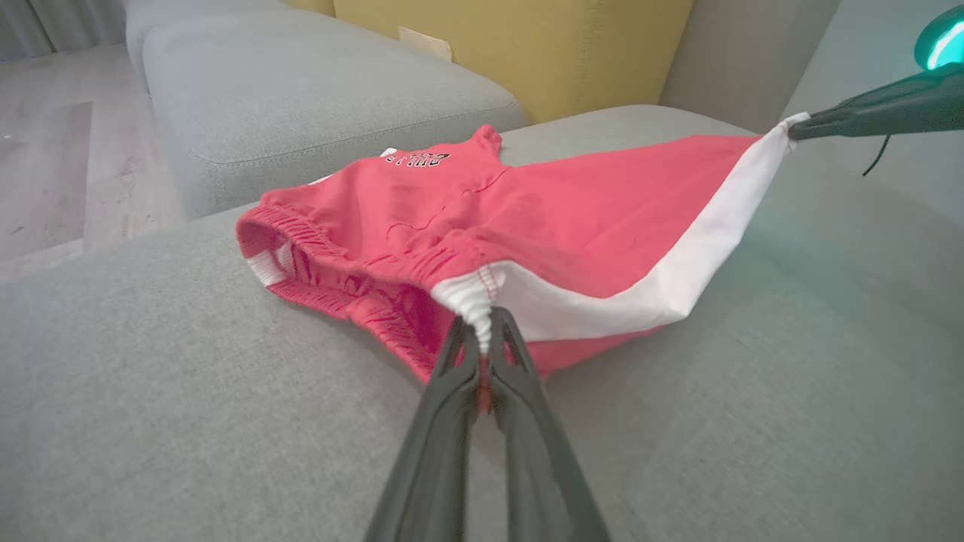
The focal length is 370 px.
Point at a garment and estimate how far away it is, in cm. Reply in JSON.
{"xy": [527, 219], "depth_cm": 24.3}
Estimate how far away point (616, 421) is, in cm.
16.9
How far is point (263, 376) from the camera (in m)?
0.174
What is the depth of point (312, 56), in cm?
66.6
